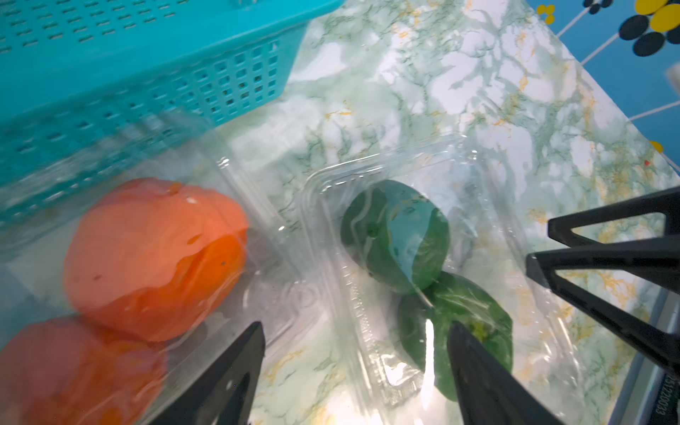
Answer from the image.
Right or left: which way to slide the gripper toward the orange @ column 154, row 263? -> Left
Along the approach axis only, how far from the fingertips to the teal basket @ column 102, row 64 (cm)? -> 3.4 cm
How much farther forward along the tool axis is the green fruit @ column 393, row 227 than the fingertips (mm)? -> 59 mm
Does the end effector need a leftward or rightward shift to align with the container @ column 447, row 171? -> Right
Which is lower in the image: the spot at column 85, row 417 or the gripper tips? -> The spot at column 85, row 417
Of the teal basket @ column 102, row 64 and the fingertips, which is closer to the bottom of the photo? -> The fingertips
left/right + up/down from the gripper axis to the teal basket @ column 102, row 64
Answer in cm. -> Left by 8.9 cm / up by 9.0 cm
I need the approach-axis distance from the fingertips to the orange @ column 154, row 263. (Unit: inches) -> 0.8 in
